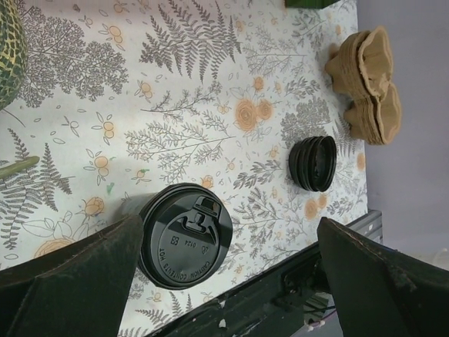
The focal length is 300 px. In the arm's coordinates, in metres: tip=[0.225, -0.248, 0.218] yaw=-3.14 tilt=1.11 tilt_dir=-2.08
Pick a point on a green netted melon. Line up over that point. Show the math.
Green netted melon: pixel (9, 38)
Going straight down, the gripper lands at: (88, 208)
Gap right in the picture ≈ -0.078 m
Gap up in the picture ≈ 0.100 m
Picture right, in the arm's axes = (cos(yaw), sin(yaw)) = (cos(-3.14), sin(-3.14)) = (-1.000, -0.002)
Picture up, in the arm's axes = (-sin(yaw), cos(yaw)) = (0.002, -1.000)
Move = gap right * picture right + gap up * picture up = -0.078 * (-1.000, -0.002) + 0.100 * (0.002, -1.000) = (0.078, -0.100) m
New position = tip + move = (0.225, -0.248) + (0.078, -0.100) = (0.303, -0.348) m
Length of the move = sqrt(0.078^2 + (-0.100)^2) = 0.127 m
Lined up to begin with (within 0.02 m)? 0.127 >= 0.02, so no
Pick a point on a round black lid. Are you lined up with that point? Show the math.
Round black lid: pixel (187, 221)
Going straight down, the gripper lands at: (88, 208)
Gap right in the picture ≈ 0.041 m
Gap up in the picture ≈ -0.008 m
Picture right, in the arm's axes = (cos(yaw), sin(yaw)) = (cos(-3.14), sin(-3.14)) = (-1.000, -0.002)
Picture up, in the arm's axes = (-sin(yaw), cos(yaw)) = (0.002, -1.000)
Move = gap right * picture right + gap up * picture up = 0.041 * (-1.000, -0.002) + (-0.008) * (0.002, -1.000) = (-0.041, 0.008) m
New position = tip + move = (0.225, -0.248) + (-0.041, 0.008) = (0.184, -0.240) m
Length of the move = sqrt((-0.041)^2 + 0.008^2) = 0.042 m
Lined up (within 0.02 m)? 0.042 >= 0.02, so no
